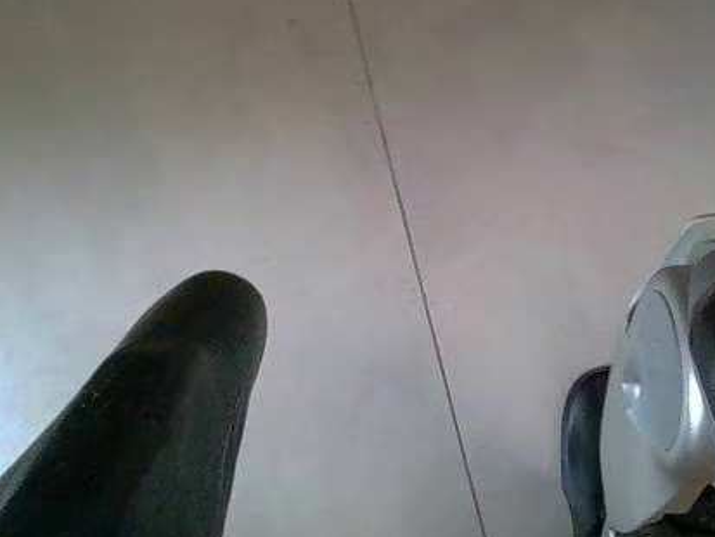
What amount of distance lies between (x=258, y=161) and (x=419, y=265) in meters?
0.158

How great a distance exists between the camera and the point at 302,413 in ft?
1.938

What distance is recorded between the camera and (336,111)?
586 millimetres

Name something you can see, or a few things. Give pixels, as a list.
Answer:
- pale tiled floor (137, 80)

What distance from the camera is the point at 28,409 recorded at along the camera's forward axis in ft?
1.983

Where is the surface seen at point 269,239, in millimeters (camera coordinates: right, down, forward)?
(-72, -24, 594)

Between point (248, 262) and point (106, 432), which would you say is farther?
point (248, 262)

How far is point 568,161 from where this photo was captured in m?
0.556

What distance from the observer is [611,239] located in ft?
1.809

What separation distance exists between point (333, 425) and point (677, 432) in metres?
0.365

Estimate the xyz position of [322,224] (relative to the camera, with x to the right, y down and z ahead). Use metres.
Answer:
(-0.028, -0.036, 0.589)

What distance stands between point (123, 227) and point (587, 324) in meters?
0.387

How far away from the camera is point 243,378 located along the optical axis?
0.095 metres

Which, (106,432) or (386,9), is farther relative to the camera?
(386,9)

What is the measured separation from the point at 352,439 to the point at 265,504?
3.57 inches

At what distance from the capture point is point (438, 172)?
574mm

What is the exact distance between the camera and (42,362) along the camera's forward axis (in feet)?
1.984
